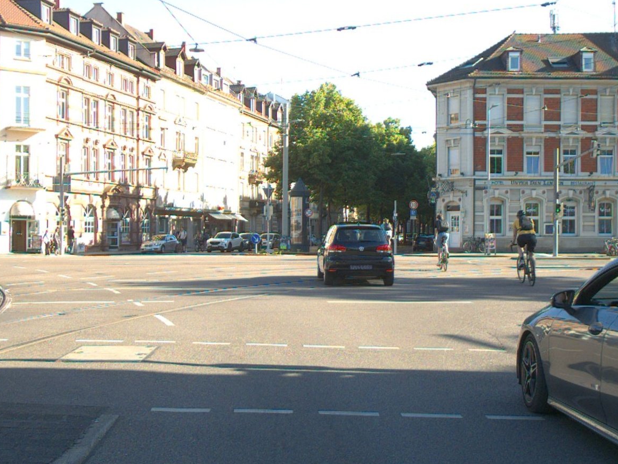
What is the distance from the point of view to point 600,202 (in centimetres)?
5908

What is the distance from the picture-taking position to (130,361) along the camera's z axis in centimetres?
895

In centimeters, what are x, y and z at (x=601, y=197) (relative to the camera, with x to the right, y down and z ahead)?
(1970, -225, 5842)

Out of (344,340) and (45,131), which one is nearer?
(344,340)

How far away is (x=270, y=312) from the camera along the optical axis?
47.6 feet

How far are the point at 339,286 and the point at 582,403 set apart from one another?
47.2ft

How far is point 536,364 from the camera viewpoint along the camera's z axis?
7204 millimetres

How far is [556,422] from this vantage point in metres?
7.01

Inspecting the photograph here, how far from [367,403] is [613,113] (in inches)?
2193

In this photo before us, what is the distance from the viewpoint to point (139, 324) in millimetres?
12507

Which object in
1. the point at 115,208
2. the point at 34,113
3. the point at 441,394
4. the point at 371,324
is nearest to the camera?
the point at 441,394

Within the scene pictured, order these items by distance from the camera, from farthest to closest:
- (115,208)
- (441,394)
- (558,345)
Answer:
(115,208) > (441,394) > (558,345)

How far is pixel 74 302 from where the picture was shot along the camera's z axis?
52.6 feet

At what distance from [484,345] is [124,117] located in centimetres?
6322

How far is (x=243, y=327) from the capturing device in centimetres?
1243

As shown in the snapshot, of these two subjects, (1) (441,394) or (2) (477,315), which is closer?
(1) (441,394)

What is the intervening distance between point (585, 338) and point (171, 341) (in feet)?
19.2

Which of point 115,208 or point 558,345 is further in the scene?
point 115,208

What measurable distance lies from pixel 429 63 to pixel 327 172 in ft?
151

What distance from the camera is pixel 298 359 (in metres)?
9.63

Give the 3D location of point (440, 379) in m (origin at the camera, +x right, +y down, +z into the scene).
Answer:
(1.33, 1.42, 8.72)

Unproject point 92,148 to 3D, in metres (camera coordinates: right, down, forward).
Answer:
(-16.57, -6.14, 65.62)

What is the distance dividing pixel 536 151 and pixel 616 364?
180 ft
